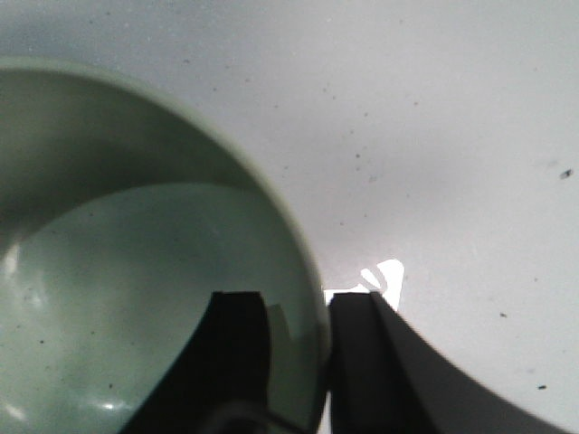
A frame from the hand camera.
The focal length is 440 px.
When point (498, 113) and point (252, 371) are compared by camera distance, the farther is point (498, 113).
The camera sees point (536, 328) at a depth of 167 mm.
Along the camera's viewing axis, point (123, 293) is 159 mm out.
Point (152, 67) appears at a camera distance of 149 mm.
